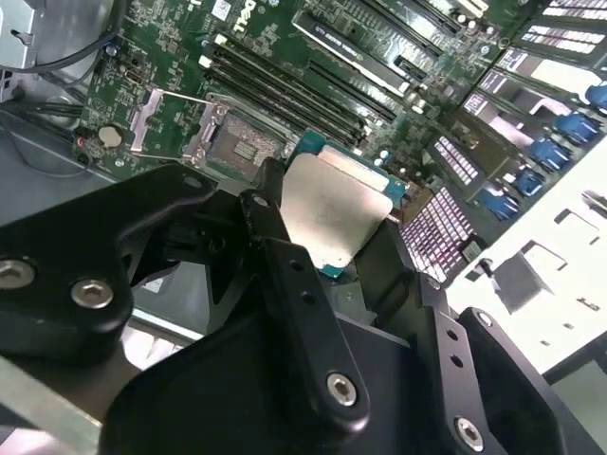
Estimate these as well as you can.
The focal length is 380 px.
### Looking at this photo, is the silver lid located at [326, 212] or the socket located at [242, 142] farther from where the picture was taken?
The socket.

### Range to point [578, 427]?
~0.084 metres.

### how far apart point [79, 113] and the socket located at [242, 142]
~0.156 metres.

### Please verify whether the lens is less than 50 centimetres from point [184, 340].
Yes.

